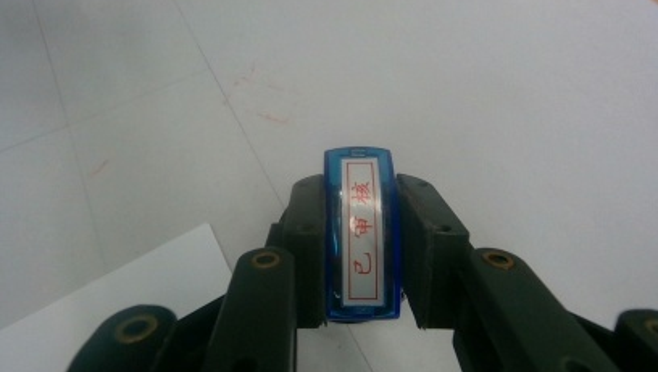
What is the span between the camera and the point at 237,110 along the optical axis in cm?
21.3

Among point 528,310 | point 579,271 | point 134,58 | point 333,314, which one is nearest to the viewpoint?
point 528,310

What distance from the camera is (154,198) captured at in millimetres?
189

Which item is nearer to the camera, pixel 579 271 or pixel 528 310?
pixel 528 310

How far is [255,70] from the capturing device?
0.745ft

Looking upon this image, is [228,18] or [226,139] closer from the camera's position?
[226,139]

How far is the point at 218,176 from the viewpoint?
19.4cm

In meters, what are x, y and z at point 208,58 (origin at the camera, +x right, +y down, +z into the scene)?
(-0.080, -0.085, 0.232)

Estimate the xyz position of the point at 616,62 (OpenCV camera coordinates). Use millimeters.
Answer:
(186, -80, 225)

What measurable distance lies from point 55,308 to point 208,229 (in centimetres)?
7.8

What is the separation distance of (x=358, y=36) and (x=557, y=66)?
0.13 m

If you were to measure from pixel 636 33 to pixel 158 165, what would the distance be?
32.0 cm

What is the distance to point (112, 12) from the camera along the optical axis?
0.25m

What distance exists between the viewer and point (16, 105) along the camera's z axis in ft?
0.72

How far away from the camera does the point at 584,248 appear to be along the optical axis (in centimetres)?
17.3

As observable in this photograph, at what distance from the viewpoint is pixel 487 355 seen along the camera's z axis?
2.50 inches

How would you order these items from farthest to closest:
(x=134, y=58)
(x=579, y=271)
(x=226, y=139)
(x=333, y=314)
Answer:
(x=134, y=58), (x=226, y=139), (x=579, y=271), (x=333, y=314)

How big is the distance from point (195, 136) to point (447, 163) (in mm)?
146

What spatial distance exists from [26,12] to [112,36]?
7.3cm

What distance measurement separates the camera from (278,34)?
0.788 ft

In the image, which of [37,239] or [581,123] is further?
[581,123]

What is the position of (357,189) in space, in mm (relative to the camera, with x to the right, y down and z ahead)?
(7, 1, 93)

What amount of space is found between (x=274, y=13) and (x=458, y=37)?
0.424ft
